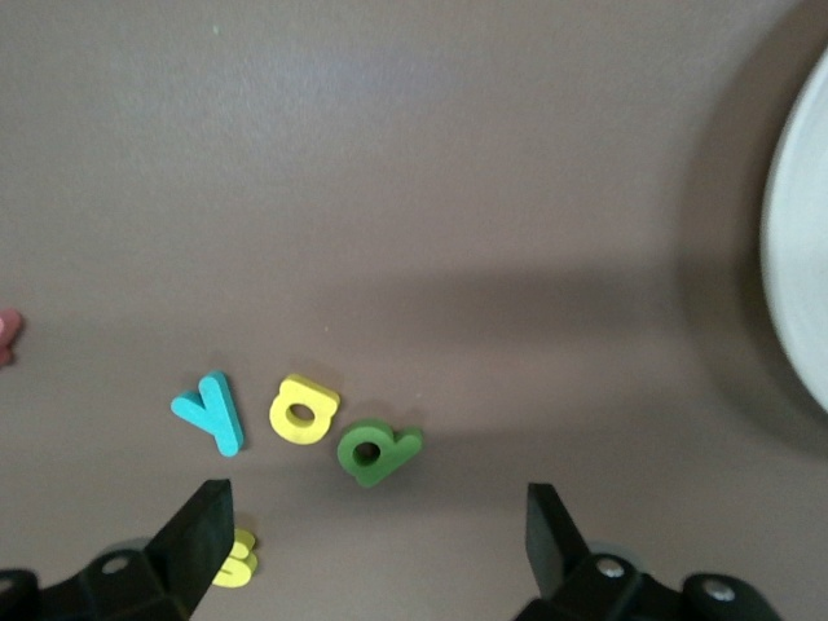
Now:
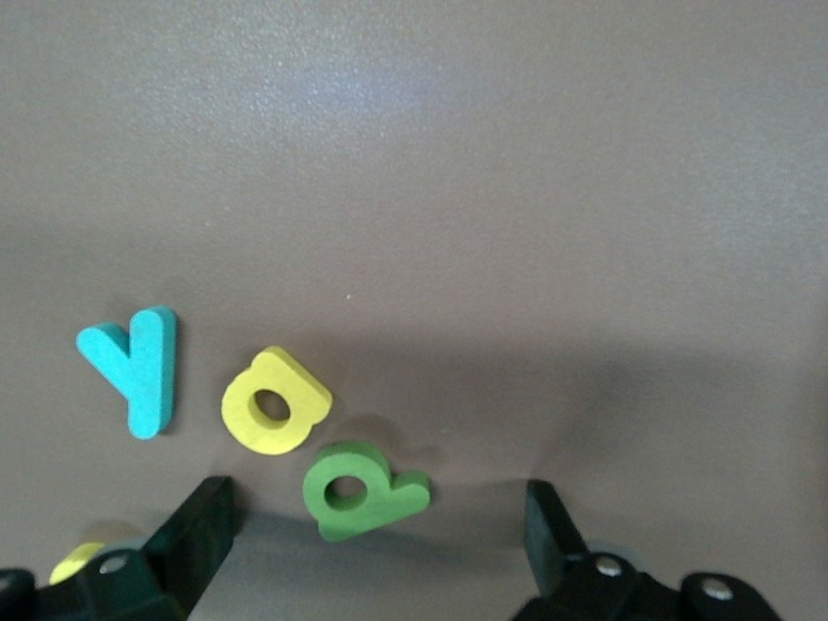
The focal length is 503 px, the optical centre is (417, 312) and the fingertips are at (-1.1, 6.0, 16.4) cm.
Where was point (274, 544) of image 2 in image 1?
[334, 497]
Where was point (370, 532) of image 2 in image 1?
[392, 473]
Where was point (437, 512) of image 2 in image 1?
[433, 449]
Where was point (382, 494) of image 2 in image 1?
[390, 448]
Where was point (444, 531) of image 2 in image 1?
[441, 459]
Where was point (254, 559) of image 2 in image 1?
[324, 511]
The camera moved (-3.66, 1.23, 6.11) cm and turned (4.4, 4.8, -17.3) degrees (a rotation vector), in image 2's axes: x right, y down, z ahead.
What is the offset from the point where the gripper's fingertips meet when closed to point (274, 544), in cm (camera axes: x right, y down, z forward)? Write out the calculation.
Match in image 1: (334, 497)
Lens distortion: small
Without the rotation = (334, 497) rotated by (-4.4, -4.8, 17.3) degrees = (227, 505)
Disparity in x = 227 − 274 = -47 px
Pixels from centre = 227 − 417 = -190 px
Depth = (focal length × move right − pixels from centre × move ahead) / disparity = (503 × (-3.66) − (-190) × 6.11) / (-47) = (-1840.98 − (-1160.9)) / (-47) = -680.08 / (-47) = 14.5 cm
Right of the camera = (x − centre x) × depth / focal length = (274 − 417) × 14.5 / 503 = -4.1 cm
Down from the camera = (y − centre y) × depth / focal length = (544 − 312) × 14.5 / 503 = 6.7 cm
Offset = (right, down, depth) − fingertips = (-4.1, 6.7, 14.5) − (-1.1, 6.0, 16.4) = (-3.0, 0.7, -1.9) cm
Between the fingers? maybe
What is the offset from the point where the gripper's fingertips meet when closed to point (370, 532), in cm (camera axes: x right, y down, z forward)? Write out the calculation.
Match in image 1: (392, 473)
Lens distortion: small
Without the rotation = (392, 473) rotated by (-4.4, -4.8, 17.3) degrees = (294, 496)
Disparity in x = 294 − 370 = -76 px
Pixels from centre = 294 − 417 = -123 px
Depth = (focal length × move right − pixels from centre × move ahead) / disparity = (503 × (-3.66) − (-123) × 6.11) / (-76) = (-1840.98 − (-751.53)) / (-76) = -1089.45 / (-76) = 14.3 cm
Right of the camera = (x − centre x) × depth / focal length = (370 − 417) × 14.3 / 503 = -1.3 cm
Down from the camera = (y − centre y) × depth / focal length = (532 − 312) × 14.3 / 503 = 6.3 cm
Offset = (right, down, depth) − fingertips = (-1.3, 6.3, 14.3) − (-1.1, 6.0, 16.4) = (-0.2, 0.3, -2.1) cm
Between the fingers? yes
